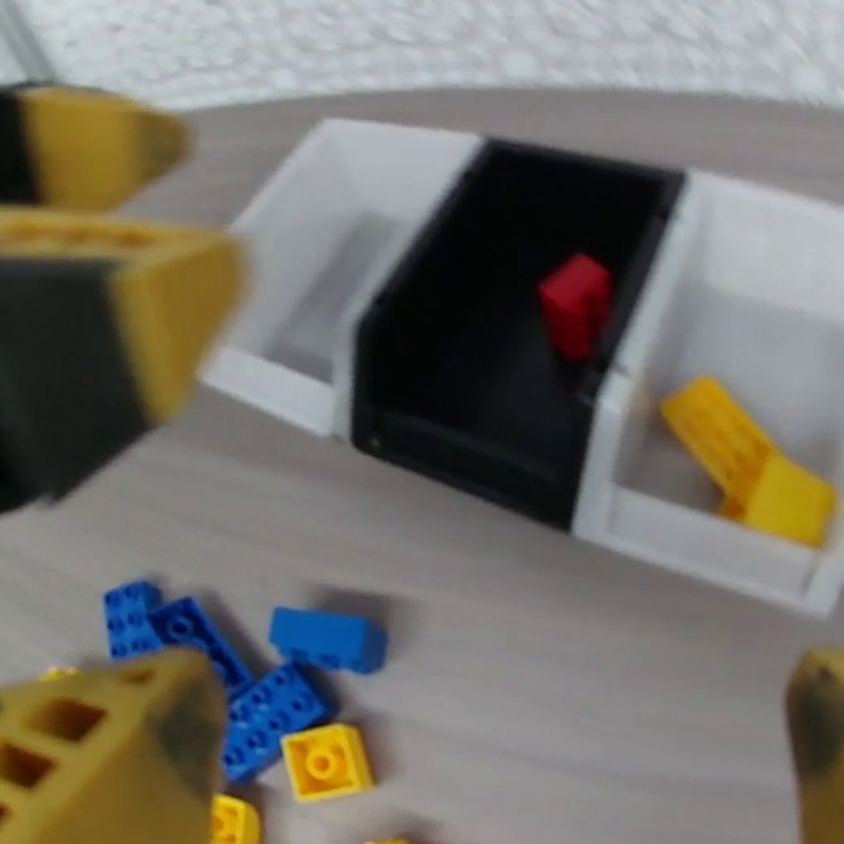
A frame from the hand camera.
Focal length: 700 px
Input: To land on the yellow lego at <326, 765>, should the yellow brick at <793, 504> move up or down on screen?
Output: down
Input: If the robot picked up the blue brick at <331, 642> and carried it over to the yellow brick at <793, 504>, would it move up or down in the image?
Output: up
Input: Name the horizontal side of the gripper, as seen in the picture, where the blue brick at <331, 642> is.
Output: left
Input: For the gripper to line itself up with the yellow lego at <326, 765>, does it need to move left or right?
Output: left
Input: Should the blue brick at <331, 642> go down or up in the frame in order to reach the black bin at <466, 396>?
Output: up
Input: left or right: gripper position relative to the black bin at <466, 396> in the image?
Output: right
